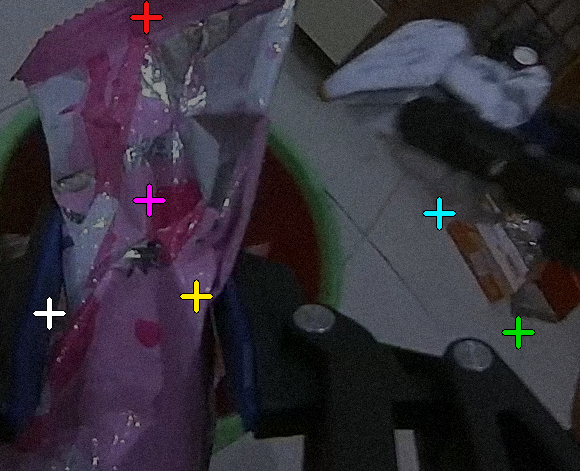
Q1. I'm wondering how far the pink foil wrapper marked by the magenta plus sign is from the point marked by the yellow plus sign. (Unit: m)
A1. 0.02 metres

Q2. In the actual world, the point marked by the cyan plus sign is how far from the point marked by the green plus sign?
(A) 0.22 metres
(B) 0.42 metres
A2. (B)

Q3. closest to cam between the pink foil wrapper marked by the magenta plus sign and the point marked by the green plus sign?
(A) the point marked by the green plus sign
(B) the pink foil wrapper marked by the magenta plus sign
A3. (B)

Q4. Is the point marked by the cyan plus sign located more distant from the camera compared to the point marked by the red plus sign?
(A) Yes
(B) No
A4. (A)

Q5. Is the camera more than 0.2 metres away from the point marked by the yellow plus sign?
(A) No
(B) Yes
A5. (A)

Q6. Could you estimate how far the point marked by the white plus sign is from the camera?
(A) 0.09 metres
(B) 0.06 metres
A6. (A)

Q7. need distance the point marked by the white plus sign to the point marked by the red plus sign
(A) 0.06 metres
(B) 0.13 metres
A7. (A)

